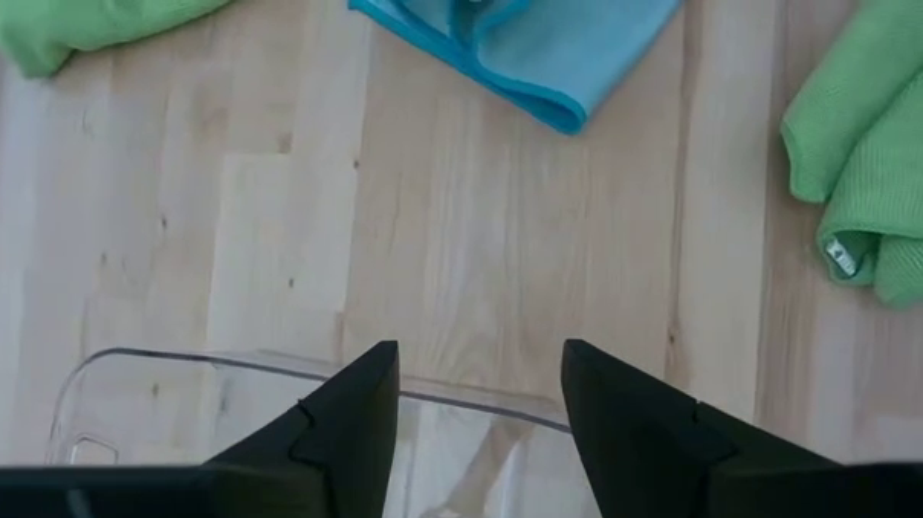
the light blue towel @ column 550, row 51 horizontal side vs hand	Right.
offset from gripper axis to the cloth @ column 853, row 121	Right 199 mm / up 46 mm.
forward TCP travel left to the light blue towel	224 mm.
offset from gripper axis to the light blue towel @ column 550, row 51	Right 56 mm / up 83 mm.
